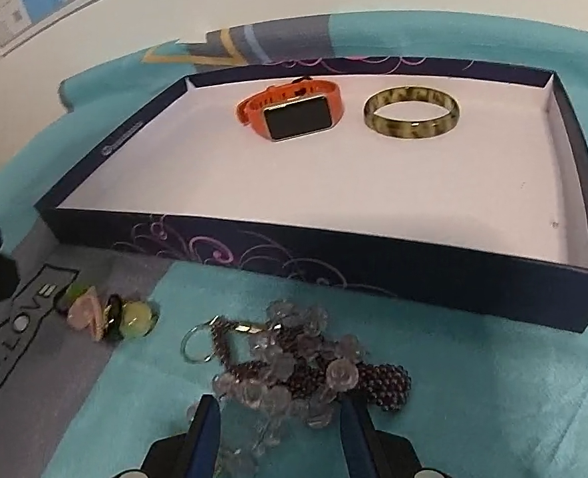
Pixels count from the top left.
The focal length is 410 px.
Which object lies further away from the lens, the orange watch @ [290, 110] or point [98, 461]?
In this photo, of the orange watch @ [290, 110] and point [98, 461], the more distant one is the orange watch @ [290, 110].
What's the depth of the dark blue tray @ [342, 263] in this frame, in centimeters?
The dark blue tray @ [342, 263] sits 14.7 centimeters from the camera.
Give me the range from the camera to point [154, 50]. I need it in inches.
Relative to the camera, point [154, 50] sits at a depth of 17.3 inches.
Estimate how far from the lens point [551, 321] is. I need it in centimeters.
Point [551, 321] appears at a camera distance of 12.1 centimeters.
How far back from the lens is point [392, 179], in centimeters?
Point [392, 179] lies at roughly 20.4 centimeters from the camera.
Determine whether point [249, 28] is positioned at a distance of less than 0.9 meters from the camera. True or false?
true
